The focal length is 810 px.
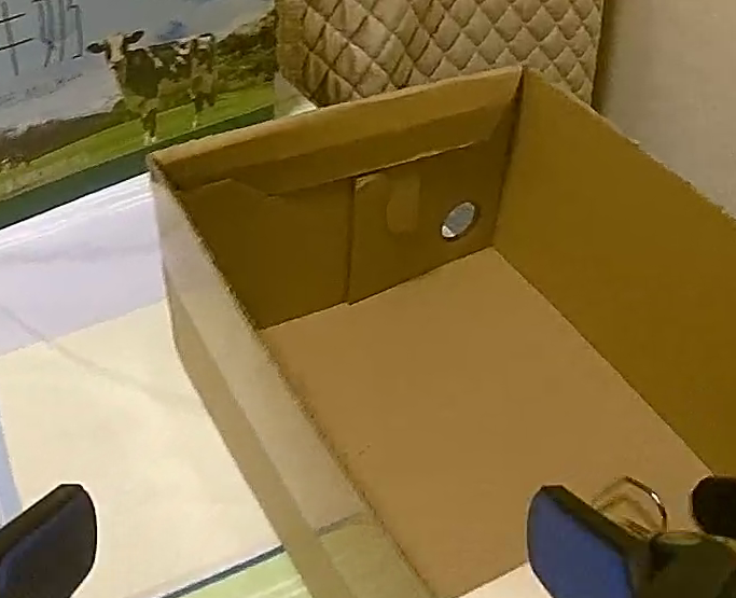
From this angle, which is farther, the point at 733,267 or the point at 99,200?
the point at 99,200

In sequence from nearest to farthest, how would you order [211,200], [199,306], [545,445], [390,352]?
1. [199,306]
2. [211,200]
3. [545,445]
4. [390,352]

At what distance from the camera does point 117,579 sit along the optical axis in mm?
326

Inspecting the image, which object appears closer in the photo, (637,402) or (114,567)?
(114,567)

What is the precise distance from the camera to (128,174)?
52.9 cm

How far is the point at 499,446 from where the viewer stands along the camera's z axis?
39.4 centimetres

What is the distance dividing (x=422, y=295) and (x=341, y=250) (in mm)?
65

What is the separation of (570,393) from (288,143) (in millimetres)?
198

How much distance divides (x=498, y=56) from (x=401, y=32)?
13.6cm

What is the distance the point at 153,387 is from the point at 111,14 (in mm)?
227

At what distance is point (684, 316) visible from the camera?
37.4cm

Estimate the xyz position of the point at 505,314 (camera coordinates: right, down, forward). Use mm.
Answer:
(80, 9, 461)

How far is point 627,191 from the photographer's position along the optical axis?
0.381 metres

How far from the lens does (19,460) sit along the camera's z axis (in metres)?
0.364

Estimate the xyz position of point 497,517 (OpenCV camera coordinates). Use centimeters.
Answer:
(6.1, 10.2, 36.3)

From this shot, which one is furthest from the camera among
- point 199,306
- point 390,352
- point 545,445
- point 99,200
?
point 99,200

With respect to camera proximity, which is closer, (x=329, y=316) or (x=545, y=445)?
(x=545, y=445)

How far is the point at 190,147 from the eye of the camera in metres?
0.342

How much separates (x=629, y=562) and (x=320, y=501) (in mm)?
165

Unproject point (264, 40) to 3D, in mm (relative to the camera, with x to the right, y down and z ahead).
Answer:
(-71, -180, 537)

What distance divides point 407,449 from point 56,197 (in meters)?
0.288

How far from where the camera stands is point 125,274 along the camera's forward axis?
1.528 feet

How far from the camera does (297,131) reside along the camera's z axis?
1.185ft
